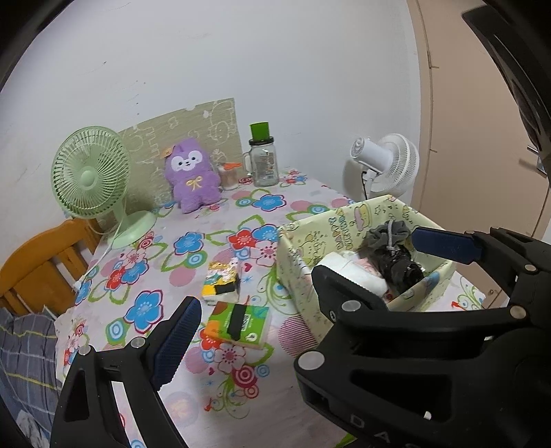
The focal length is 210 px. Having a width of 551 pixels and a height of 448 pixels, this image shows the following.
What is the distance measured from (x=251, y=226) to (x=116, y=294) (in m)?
0.319

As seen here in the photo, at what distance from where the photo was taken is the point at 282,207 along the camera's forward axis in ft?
1.609

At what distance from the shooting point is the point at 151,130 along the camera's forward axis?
19.18 inches

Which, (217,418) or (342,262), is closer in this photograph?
(217,418)

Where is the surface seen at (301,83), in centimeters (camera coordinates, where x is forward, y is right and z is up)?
(59.8, 8.5, 55.8)

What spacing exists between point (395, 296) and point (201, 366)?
25.9 centimetres

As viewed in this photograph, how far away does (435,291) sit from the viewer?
18.6 cm

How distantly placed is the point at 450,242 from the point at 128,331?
40.3 cm

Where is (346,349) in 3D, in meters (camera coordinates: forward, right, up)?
(0.057, 0.021, -0.034)

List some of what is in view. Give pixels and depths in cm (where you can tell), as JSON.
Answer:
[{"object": "small orange-lidded cup", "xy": [229, 174], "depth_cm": 59.3}, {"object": "glass jar", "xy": [263, 162]}, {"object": "yellow pack", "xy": [222, 286], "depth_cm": 28.4}, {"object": "green desk fan", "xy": [90, 176]}, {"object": "green tissue pack", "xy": [241, 322], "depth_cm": 23.4}]

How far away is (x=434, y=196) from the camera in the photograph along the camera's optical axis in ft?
3.251

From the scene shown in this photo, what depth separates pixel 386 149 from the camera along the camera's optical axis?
70.7 centimetres

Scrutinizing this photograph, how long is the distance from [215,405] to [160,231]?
1.435 feet

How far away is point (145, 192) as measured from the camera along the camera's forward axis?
0.574 meters

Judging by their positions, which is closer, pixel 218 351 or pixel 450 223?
pixel 218 351

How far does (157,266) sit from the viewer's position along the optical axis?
37.3 cm

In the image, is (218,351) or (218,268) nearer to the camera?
(218,351)

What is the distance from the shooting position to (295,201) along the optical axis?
1.678ft
